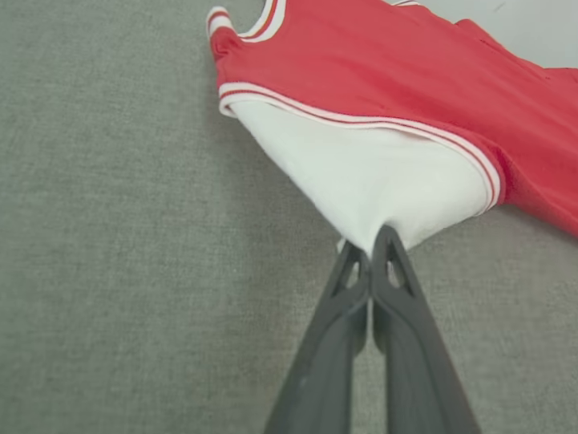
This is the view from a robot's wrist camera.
> Give me the depth of point (483, 310). In cm, please.
16.8 centimetres
> is point (116, 278) nearer to camera compared to point (532, 195)
(yes/no)
yes
> Which is further into the scene, point (450, 119) or point (49, 167)?
point (450, 119)
> At what distance from the camera does point (26, 54) appear in cm?
19.9 centimetres
> Could you check if point (512, 375) is closer to the camera than 7 centimetres? (yes/no)
no
